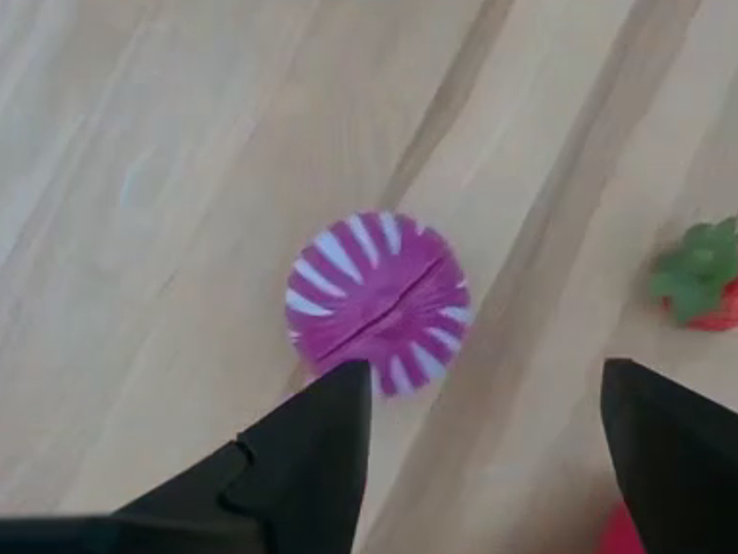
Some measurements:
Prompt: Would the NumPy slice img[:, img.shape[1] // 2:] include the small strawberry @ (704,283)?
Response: yes

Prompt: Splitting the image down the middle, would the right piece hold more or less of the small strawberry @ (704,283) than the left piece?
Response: more

